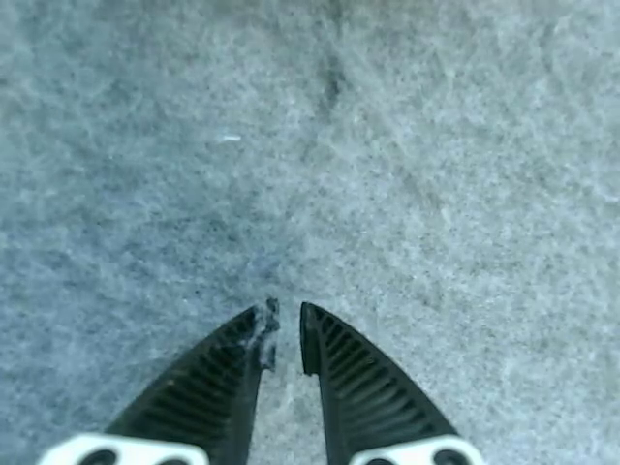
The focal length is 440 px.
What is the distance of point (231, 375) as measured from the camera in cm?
9.5

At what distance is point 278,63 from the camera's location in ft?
0.444

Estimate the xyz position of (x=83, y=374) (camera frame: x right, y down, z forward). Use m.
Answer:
(-0.065, 0.038, 0.119)

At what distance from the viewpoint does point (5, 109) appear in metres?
0.121

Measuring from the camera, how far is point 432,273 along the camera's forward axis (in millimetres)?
138

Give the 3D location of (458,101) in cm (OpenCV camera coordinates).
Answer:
(4.5, -4.3, 14.4)

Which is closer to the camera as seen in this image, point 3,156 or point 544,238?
point 3,156

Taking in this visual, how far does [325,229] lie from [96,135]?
0.234ft

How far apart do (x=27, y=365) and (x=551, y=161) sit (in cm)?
17.0

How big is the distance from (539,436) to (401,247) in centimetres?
7.6

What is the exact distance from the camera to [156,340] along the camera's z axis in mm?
123

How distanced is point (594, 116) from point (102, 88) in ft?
0.524

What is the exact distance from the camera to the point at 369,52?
0.461 feet

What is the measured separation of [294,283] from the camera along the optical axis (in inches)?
5.15

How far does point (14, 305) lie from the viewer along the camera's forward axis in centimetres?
11.8

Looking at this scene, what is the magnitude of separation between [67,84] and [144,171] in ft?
0.107

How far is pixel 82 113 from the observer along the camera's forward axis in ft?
0.409

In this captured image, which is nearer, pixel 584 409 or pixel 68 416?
pixel 68 416

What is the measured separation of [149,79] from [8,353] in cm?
8.5

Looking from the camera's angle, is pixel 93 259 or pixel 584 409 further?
pixel 584 409

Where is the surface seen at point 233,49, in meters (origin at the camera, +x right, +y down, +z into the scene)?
(-0.027, -0.056, 0.133)
